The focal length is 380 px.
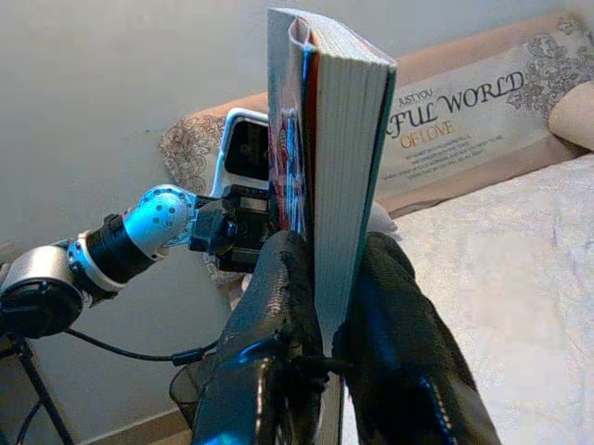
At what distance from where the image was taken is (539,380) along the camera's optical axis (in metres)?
0.418

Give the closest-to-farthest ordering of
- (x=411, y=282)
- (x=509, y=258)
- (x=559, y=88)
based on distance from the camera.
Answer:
1. (x=411, y=282)
2. (x=509, y=258)
3. (x=559, y=88)

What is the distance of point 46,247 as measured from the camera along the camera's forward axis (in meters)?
0.346

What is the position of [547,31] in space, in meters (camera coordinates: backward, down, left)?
(-1.158, -0.589, -0.795)

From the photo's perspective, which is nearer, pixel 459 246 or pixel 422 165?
pixel 459 246

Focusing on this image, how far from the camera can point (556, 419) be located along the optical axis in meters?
0.368

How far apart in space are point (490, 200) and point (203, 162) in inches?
32.39

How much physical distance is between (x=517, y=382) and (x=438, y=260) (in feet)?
1.239

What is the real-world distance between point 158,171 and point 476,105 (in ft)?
3.390

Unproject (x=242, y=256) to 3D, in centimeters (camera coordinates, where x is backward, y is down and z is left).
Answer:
(-25.2, 2.6, 3.6)

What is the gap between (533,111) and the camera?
45.87 inches

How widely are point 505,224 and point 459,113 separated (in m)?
0.458

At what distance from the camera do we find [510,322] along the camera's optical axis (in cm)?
52.8

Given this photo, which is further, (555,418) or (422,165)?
(422,165)

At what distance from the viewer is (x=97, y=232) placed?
349 mm

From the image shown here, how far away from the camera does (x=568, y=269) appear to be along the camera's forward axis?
612mm

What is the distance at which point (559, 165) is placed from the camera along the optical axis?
1110 millimetres

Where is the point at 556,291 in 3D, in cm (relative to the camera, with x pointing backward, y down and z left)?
(-56.6, 11.3, -40.3)

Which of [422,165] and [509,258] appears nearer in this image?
[509,258]

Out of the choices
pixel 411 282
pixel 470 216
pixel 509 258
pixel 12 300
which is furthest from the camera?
pixel 470 216

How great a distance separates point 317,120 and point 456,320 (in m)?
0.591

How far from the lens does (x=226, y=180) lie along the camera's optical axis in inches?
10.78

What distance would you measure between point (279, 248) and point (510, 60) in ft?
4.486
